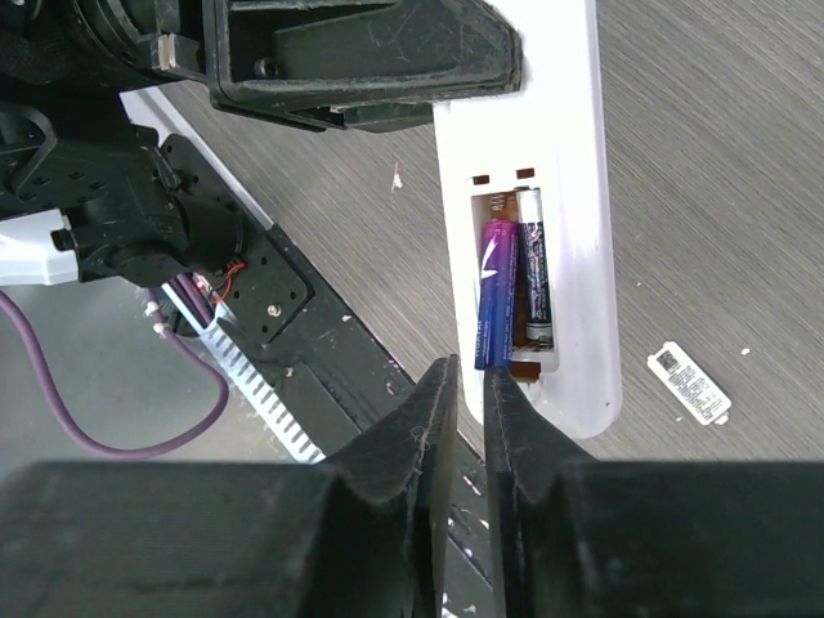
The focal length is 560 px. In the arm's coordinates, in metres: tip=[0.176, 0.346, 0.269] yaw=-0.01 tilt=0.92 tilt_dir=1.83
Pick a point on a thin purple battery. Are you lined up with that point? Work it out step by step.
Thin purple battery: at (495, 294)
Going straight down, the gripper lands at: (592, 332)
Gap right in the image ≈ 0.006 m (measured in the arm's xy plane; from this camera angle, the point appears left of the landing spot)
Gap up in the image ≈ 0.021 m
Image right, in the arm's axes = (cos(yaw), sin(yaw)) = (cos(-0.01), sin(-0.01)) = (1.000, -0.010)
Image up, in the arm's axes = (-sin(yaw), cos(yaw)) = (0.010, 1.000)
Move = gap right × image right + gap up × image up = 0.006 × (1.000, -0.010) + 0.021 × (0.010, 1.000) = (0.006, 0.021) m
Goal = tip + move = (0.176, 0.346) + (0.006, 0.021) = (0.182, 0.367) m
Length of the move = √(0.006² + 0.021²) = 0.022 m
Lined up (within 0.02 m)? 0.022 ≥ 0.02, so no
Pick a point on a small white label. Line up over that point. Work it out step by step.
Small white label: at (690, 383)
Going straight down, the gripper lands at: (592, 332)
Gap right in the image ≈ 0.065 m
Gap up in the image ≈ -0.032 m
Image right, in the arm's axes = (cos(yaw), sin(yaw)) = (cos(-0.01), sin(-0.01)) = (1.000, -0.010)
Image up, in the arm's axes = (-sin(yaw), cos(yaw)) = (0.010, 1.000)
Move = gap right × image right + gap up × image up = 0.065 × (1.000, -0.010) + (-0.032) × (0.010, 1.000) = (0.065, -0.033) m
Goal = tip + move = (0.176, 0.346) + (0.065, -0.033) = (0.241, 0.313) m
Length of the move = √(0.065² + (-0.033)²) = 0.073 m
Lined up to begin with (within 0.02 m)? 0.073 ≥ 0.02, so no
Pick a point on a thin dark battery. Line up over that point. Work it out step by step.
Thin dark battery: at (533, 281)
Going straight down, the gripper lands at: (592, 332)
Gap right in the image ≈ 0.015 m (measured in the arm's xy plane; from this camera angle, the point appears left of the landing spot)
Gap up in the image ≈ 0.025 m
Image right, in the arm's axes = (cos(yaw), sin(yaw)) = (cos(-0.01), sin(-0.01)) = (1.000, -0.010)
Image up, in the arm's axes = (-sin(yaw), cos(yaw)) = (0.010, 1.000)
Move = gap right × image right + gap up × image up = 0.015 × (1.000, -0.010) + 0.025 × (0.010, 1.000) = (0.015, 0.025) m
Goal = tip + move = (0.176, 0.346) + (0.015, 0.025) = (0.191, 0.371) m
Length of the move = √(0.015² + 0.025²) = 0.029 m
Lined up to begin with (within 0.02 m)? 0.029 ≥ 0.02, so no
